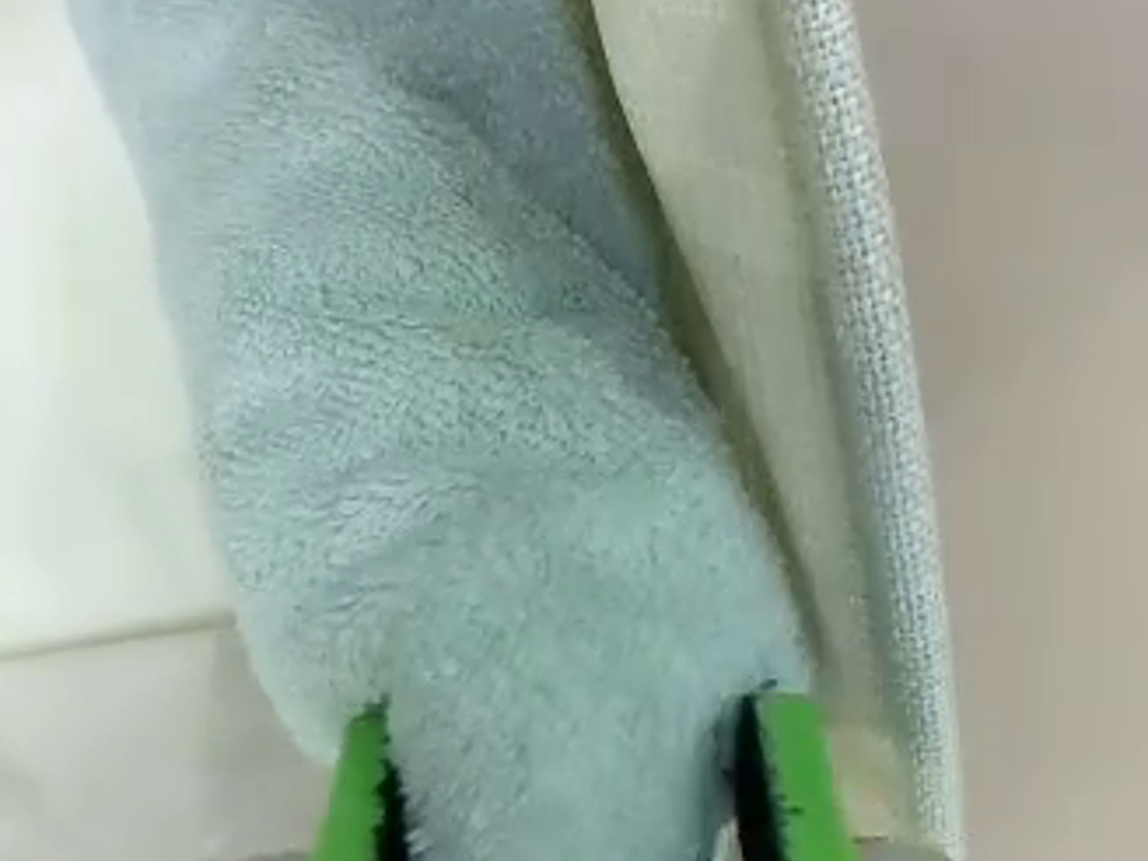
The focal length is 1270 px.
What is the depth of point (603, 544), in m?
0.146
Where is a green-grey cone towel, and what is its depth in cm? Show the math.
Location: (418, 358)
Endpoints: (226, 553), (703, 390)
Apparent size = √((703 - 226)² + (553 - 390)²) = 504 px
Actual size ≈ 6.6 cm
Depth = focal length · actual size / apparent size = 1270 · 6.6 / 504 = 16.6 cm
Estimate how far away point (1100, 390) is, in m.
0.288
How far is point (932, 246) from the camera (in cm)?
27.0
